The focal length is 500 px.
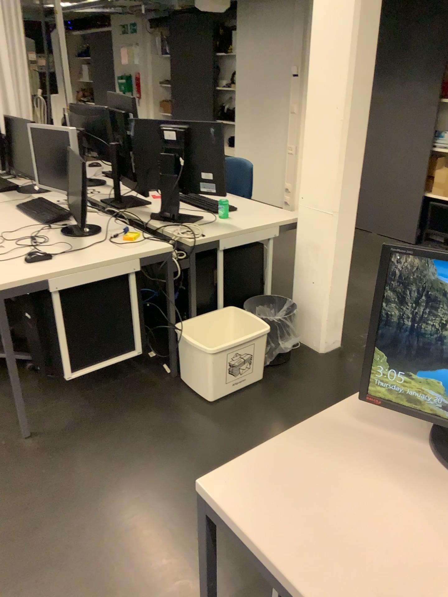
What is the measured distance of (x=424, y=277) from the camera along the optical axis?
96 cm

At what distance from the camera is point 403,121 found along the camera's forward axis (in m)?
4.41

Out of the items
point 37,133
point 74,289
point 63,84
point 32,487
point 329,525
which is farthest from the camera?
point 63,84

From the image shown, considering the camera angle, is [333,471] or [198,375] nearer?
[333,471]

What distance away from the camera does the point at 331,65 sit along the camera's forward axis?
7.54 feet

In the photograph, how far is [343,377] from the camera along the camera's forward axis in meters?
2.63

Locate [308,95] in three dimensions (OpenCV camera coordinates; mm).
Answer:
(420, -970, 2457)

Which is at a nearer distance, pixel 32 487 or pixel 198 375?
pixel 32 487

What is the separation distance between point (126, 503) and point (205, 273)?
119cm

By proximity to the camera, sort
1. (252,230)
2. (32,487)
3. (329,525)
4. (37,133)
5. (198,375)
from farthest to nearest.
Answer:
(37,133), (252,230), (198,375), (32,487), (329,525)

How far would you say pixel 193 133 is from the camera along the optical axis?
257 centimetres

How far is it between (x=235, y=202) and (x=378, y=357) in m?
2.12

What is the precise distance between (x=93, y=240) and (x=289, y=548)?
1.81 meters

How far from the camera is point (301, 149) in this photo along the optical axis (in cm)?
260

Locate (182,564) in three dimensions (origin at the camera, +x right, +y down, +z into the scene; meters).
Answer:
(-0.13, 0.89, 1.62)

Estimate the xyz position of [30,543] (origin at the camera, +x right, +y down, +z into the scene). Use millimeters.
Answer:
(-654, 854, 1689)

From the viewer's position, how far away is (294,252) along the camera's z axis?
9.27 ft

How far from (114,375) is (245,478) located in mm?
1738

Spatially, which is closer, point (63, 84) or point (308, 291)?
point (308, 291)

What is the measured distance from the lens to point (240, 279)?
2793 millimetres

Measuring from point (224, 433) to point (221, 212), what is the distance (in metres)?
1.25

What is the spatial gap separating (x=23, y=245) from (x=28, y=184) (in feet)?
3.95

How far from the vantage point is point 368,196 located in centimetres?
479
